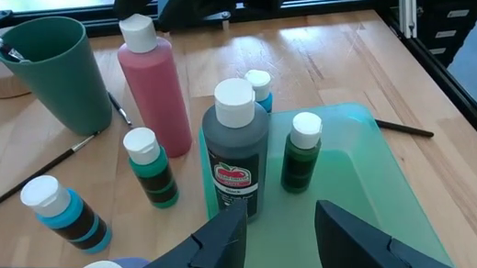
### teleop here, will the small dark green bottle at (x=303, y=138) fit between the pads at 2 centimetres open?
Nope

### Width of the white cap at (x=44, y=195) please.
3.2 centimetres

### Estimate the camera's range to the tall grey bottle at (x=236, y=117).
19.7 centimetres

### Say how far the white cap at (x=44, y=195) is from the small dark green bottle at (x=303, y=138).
21.2 centimetres

